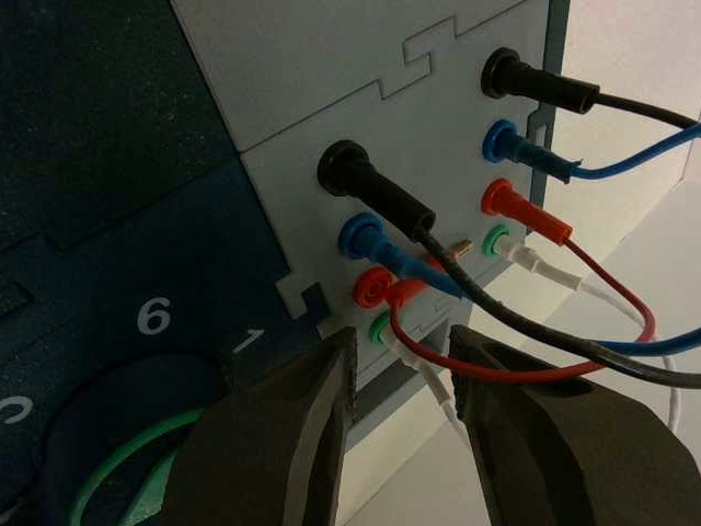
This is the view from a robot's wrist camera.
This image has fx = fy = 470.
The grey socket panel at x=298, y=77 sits 9.5 cm from the camera.
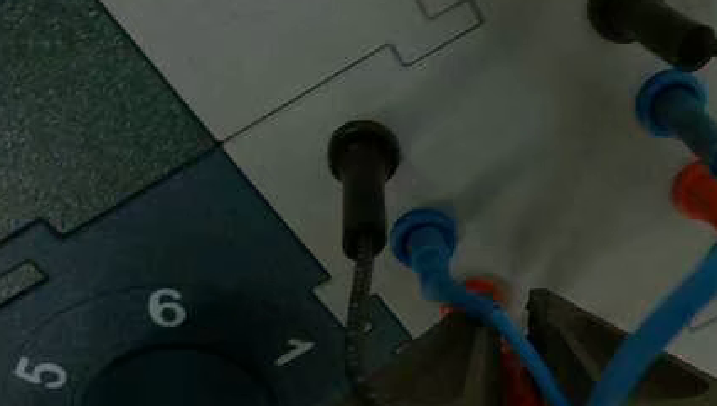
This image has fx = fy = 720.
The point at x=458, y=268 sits 15.3 cm from the camera.
